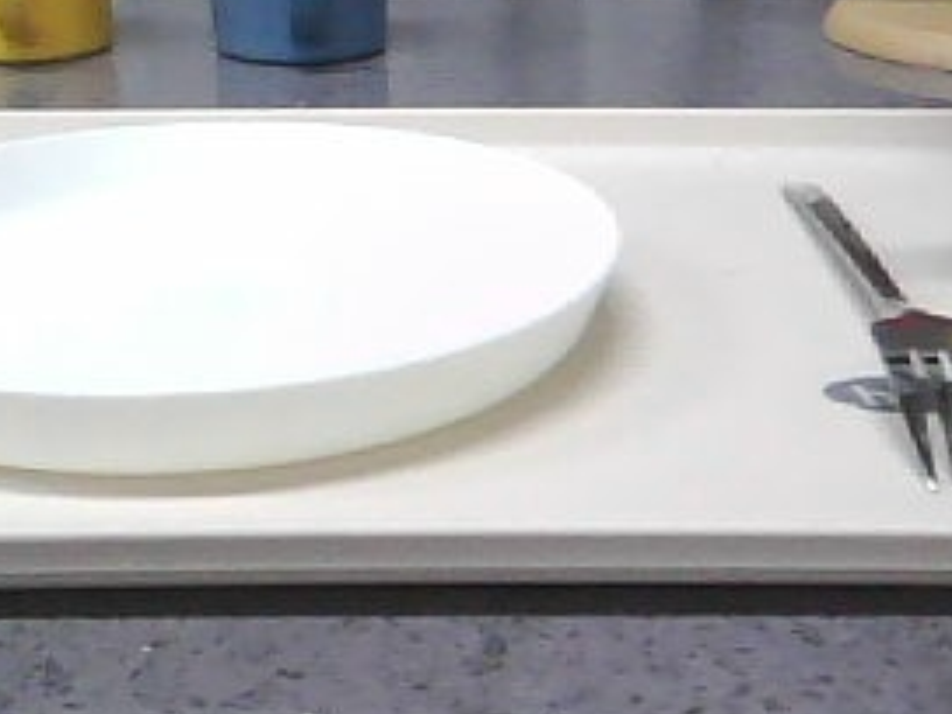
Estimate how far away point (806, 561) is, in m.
0.262
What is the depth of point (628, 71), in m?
0.779
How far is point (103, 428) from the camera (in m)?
0.291
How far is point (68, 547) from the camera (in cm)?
26.2
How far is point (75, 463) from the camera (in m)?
0.298
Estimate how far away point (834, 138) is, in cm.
50.1
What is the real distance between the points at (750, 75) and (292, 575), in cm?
60.1
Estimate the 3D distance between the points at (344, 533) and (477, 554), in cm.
2.1
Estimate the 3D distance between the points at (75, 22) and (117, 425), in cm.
38.8
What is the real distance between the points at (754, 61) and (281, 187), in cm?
41.2
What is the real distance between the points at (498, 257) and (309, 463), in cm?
12.7
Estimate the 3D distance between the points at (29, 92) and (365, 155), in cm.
23.5
